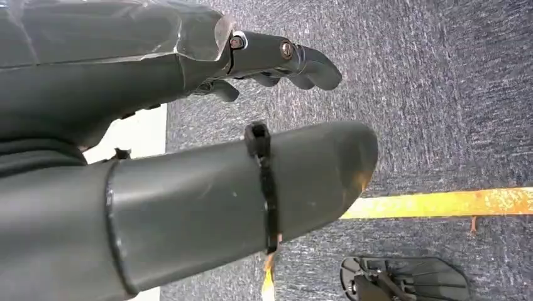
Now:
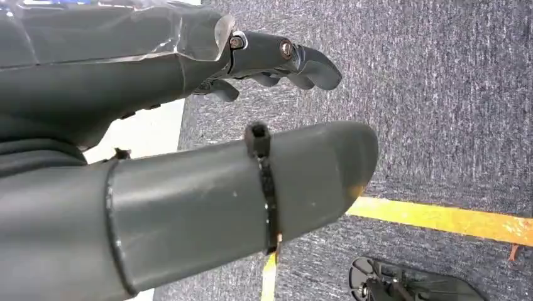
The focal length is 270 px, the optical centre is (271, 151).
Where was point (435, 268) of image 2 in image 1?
[414, 253]
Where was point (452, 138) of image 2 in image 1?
[404, 132]
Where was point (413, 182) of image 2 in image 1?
[381, 178]
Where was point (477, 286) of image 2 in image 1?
[451, 261]
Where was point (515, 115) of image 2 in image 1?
[449, 104]
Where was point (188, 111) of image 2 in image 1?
[170, 151]
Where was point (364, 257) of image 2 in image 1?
[351, 256]
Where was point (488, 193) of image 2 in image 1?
[443, 175]
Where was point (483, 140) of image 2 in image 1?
[429, 129]
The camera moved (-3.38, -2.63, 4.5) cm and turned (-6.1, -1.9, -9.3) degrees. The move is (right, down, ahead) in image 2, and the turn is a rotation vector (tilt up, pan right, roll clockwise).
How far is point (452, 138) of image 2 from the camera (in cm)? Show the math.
Match in image 1: (404, 132)
Lens distortion: small
Without the rotation = (404, 132) rotated by (6.1, 1.9, 9.3) degrees = (420, 126)
Parallax in x = 420 - 452 = -32 px
Pixels from centre = 420 - 271 = 149 px
Depth = (focal length × move right - pixels from centre × move ahead) / parallax = (270 × (-3.38) - 149 × 4.5) / (-32) = (-912.6 - 670.5) / (-32) = -1583.1 / (-32) = 49.5 cm
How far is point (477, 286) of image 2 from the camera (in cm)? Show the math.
Match in image 1: (451, 261)
Lens distortion: small
Without the rotation = (451, 261) rotated by (6.1, 1.9, 9.3) degrees = (439, 258)
Parallax in x = 439 - 477 = -38 px
Pixels from centre = 439 - 271 = 168 px
Depth = (focal length × move right - pixels from centre × move ahead) / parallax = (270 × (-3.38) - 168 × 4.5) / (-38) = (-912.6 - 756) / (-38) = -1668.6 / (-38) = 43.9 cm
